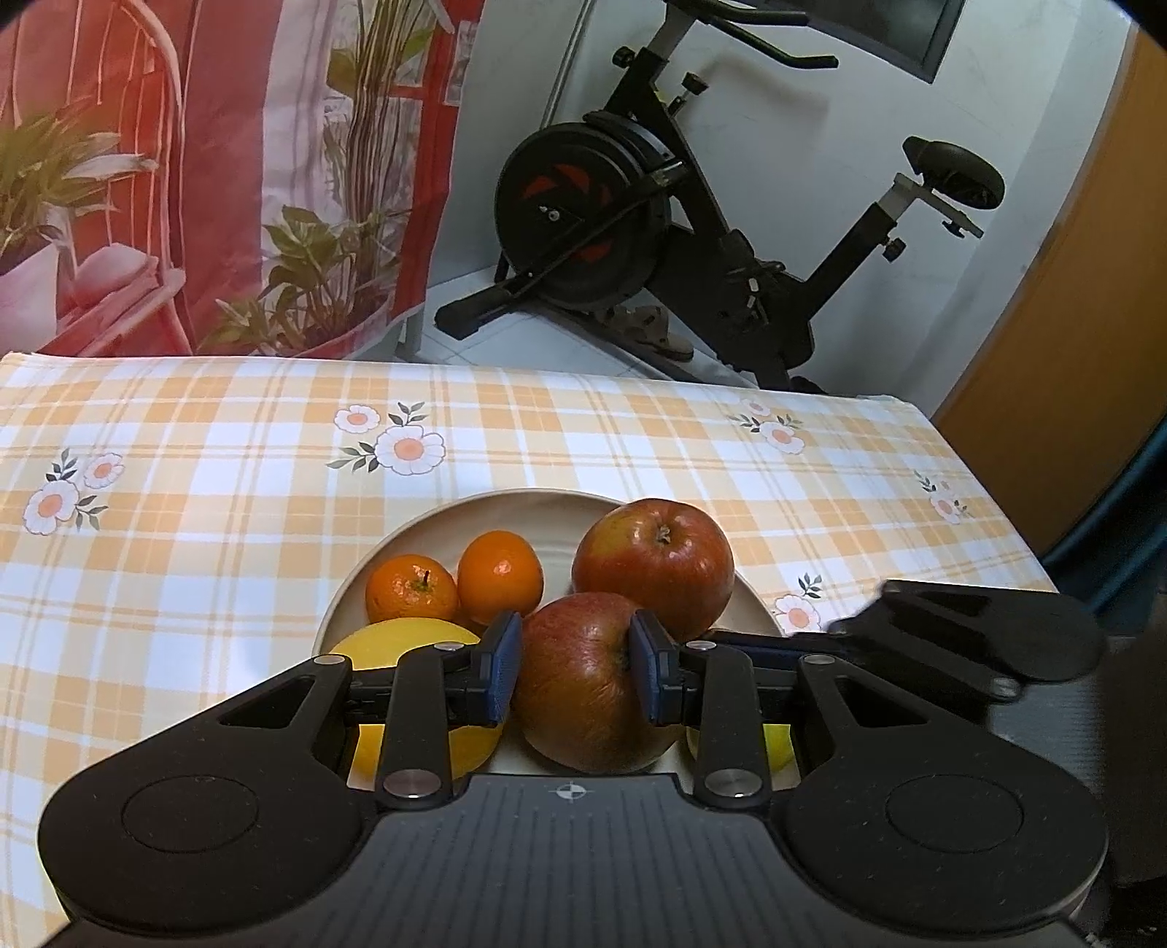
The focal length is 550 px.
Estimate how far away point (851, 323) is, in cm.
118.7
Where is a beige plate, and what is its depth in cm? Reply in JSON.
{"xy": [553, 521], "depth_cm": 25.1}
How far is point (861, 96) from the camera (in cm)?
86.7
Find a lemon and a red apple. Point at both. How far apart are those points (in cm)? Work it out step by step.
Lemon: pixel (378, 646), depth ≈ 15.0 cm
Red apple: pixel (662, 554), depth ≈ 20.2 cm
Difference in the image plane ≈ 9.4 cm
Depth difference = 20.2 - 15.0 = 5.2 cm
Distance = √(difference in the image plane² + depth difference²) = √(9.4² + 5.2²) = 10.7 cm
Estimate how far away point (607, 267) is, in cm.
120.1
